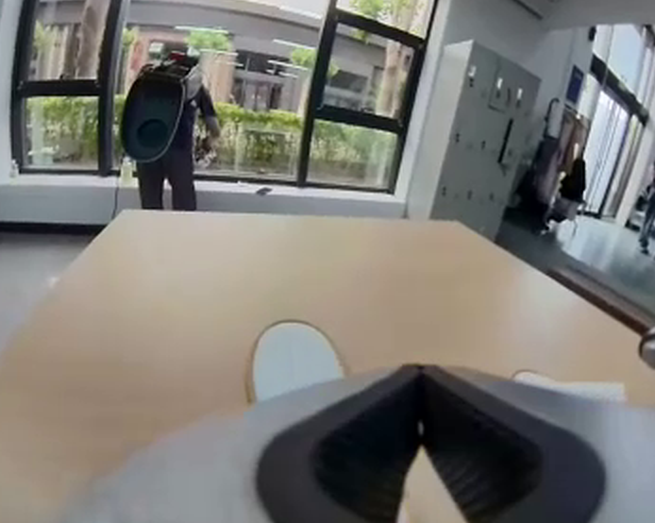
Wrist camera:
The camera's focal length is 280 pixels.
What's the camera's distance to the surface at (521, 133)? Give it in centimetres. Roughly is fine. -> 188cm
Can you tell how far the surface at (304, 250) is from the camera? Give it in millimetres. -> 589mm
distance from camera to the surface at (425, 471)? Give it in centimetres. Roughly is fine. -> 22cm
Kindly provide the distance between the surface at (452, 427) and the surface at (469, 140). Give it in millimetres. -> 2242mm
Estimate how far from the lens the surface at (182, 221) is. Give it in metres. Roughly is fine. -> 0.64m
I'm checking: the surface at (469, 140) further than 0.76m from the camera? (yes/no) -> Yes
